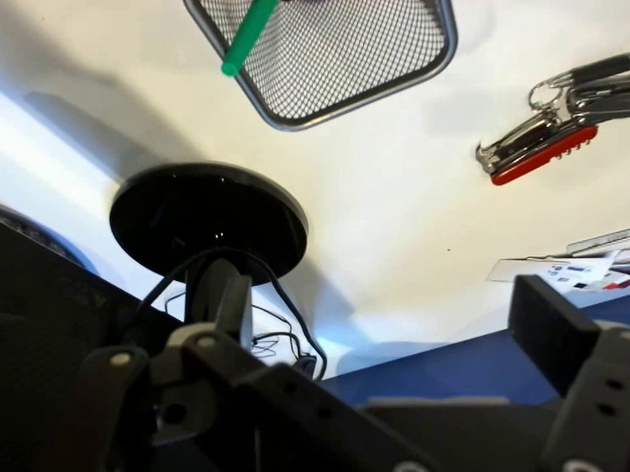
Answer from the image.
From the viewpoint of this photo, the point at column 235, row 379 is 9.6 centimetres away.
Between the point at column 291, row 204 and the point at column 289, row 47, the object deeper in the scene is the point at column 291, row 204.
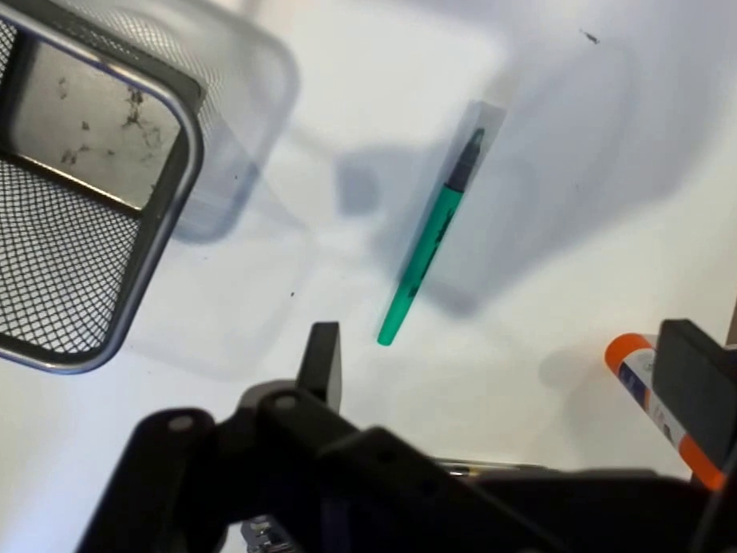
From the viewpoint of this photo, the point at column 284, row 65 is 25.9 centimetres away.
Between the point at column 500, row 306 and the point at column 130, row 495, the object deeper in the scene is the point at column 500, row 306.
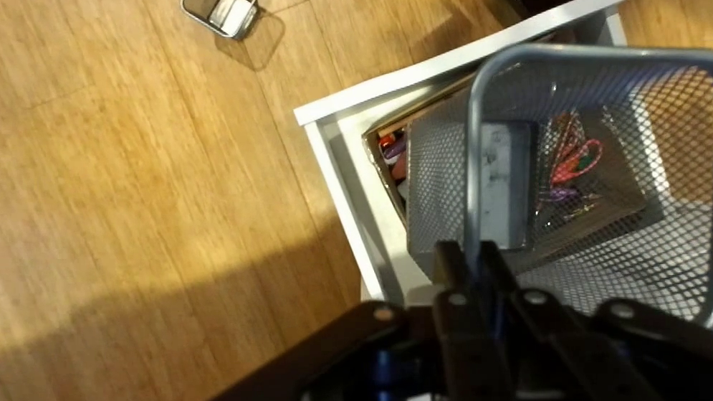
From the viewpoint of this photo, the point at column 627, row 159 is 53.3 centimetres away.
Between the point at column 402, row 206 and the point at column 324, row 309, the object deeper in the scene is the point at column 324, row 309.
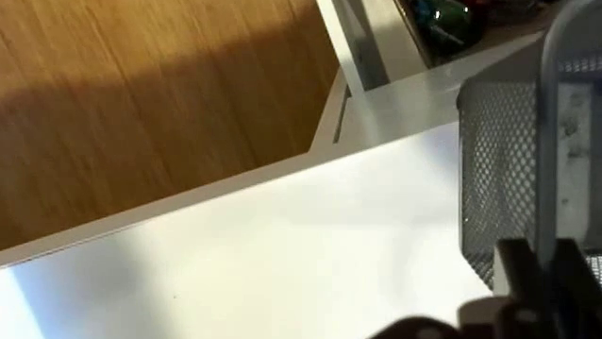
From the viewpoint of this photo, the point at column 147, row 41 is 108.7 centimetres away.
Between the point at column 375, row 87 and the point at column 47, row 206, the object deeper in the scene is the point at column 47, row 206.
